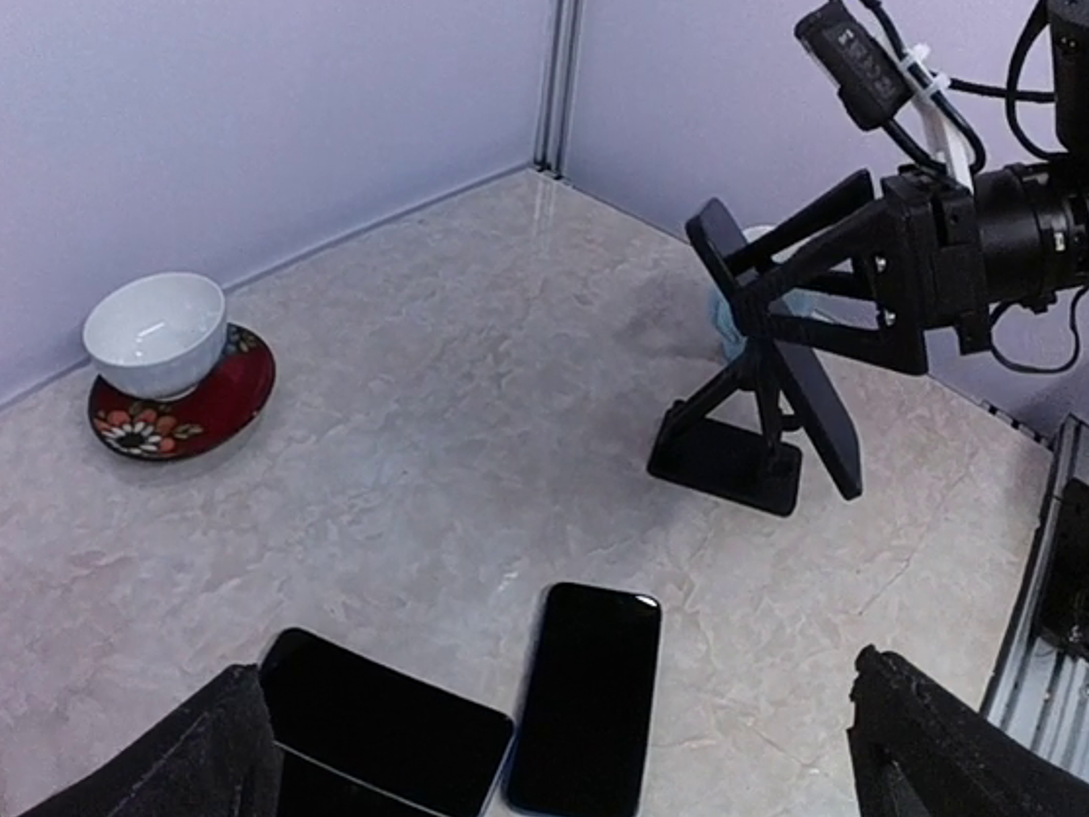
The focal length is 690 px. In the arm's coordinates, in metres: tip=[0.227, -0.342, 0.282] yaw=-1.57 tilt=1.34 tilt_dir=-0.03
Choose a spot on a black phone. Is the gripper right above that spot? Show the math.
Black phone: pixel (579, 755)
Going straight down, the gripper lands: below the image
Gap right in the image ≈ 0.045 m
Gap up in the image ≈ 0.082 m
Image right, in the arm's axes = (cos(yaw), sin(yaw)) = (cos(-1.57), sin(-1.57)) = (0.001, -1.000)
Image up, in the arm's axes = (-sin(yaw), cos(yaw)) = (1.000, 0.001)
Move = gap right * image right + gap up * image up = 0.045 * (0.001, -1.000) + 0.082 * (1.000, 0.001) = (0.082, -0.045) m
New position = tip + move = (0.227, -0.342) + (0.082, -0.045) = (0.309, -0.387) m
Distance to move = sqrt(0.082^2 + (-0.045)^2) = 0.094 m
Lined up (within 0.02 m)? 0.094 >= 0.02, so no
